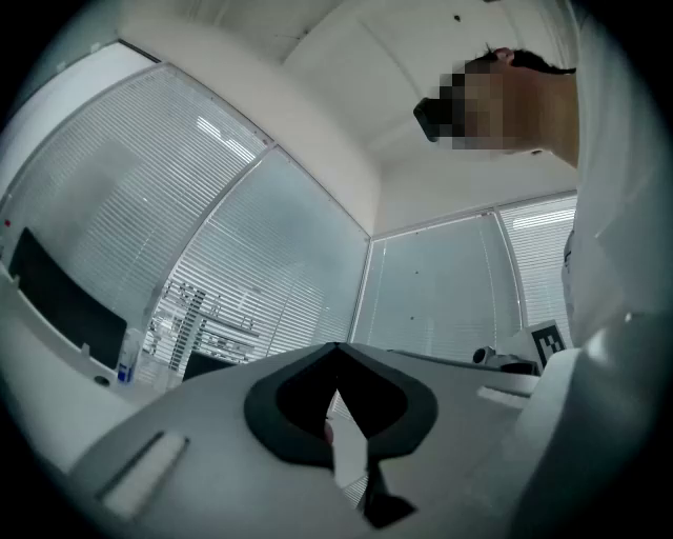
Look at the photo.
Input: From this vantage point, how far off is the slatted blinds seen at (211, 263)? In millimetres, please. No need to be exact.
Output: 632 mm.
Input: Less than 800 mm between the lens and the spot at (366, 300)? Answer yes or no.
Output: No.
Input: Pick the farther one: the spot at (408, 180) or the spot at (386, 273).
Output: The spot at (408, 180).
